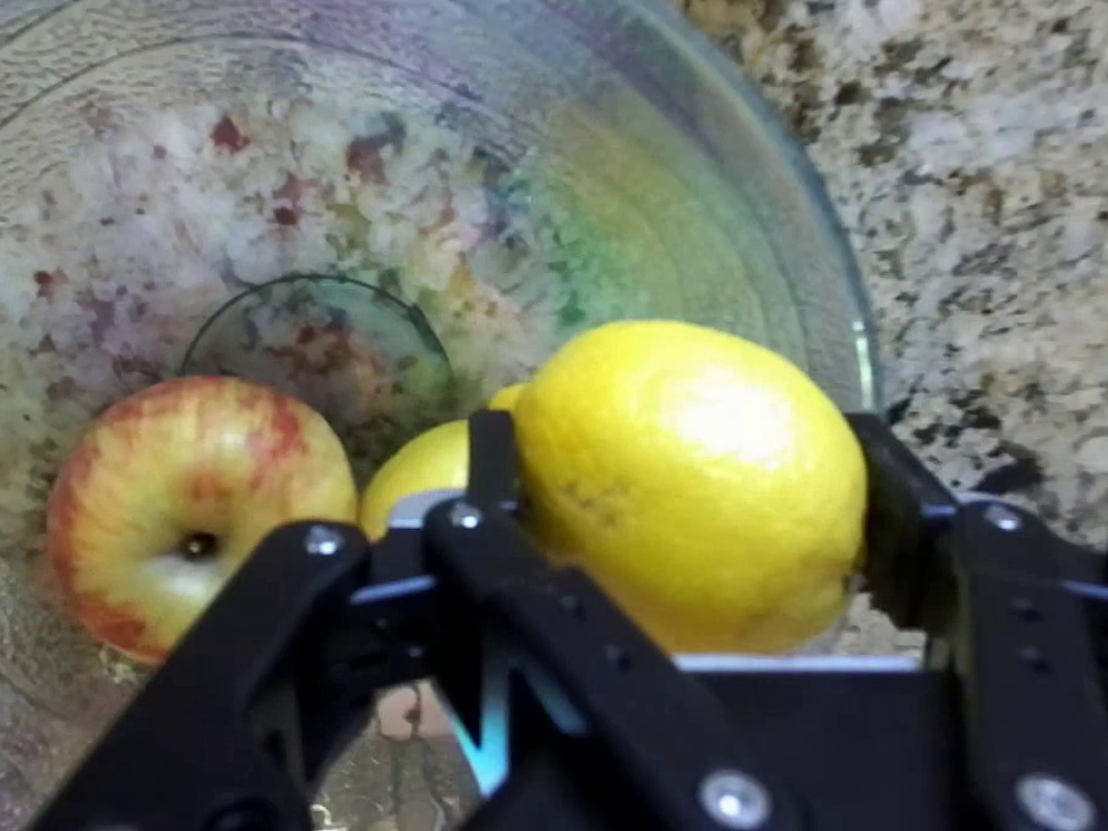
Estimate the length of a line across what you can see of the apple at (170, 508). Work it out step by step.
Actual size: about 7.8 cm
Edges: (61, 587), (309, 408)
Size in the image = sqrt((309 - 61)^2 + (587 - 408)^2) = 306 px
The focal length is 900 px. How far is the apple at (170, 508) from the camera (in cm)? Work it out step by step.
Depth = focal length * actual size / size in the image = 900 * 7.8 / 306 = 22.9 cm
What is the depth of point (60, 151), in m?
0.258
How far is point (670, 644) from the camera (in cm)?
14.3
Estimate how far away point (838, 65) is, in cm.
28.5
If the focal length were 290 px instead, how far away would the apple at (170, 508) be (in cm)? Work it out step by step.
Depth = focal length * actual size / size in the image = 290 * 7.8 / 306 = 7.4 cm
